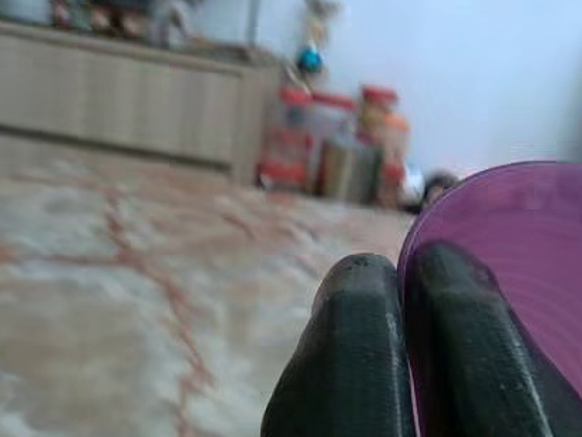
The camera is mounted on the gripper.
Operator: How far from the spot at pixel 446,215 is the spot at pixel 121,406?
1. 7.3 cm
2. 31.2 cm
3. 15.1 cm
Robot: 2.
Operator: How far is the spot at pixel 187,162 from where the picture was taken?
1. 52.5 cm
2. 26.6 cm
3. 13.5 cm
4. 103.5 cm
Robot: 4.
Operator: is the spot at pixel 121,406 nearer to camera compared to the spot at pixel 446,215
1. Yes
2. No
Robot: 2.
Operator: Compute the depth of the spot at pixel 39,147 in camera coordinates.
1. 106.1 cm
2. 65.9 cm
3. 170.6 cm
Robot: 1.
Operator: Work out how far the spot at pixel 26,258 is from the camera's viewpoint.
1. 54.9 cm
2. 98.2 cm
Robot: 1.
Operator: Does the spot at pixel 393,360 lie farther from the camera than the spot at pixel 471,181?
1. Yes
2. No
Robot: 2.
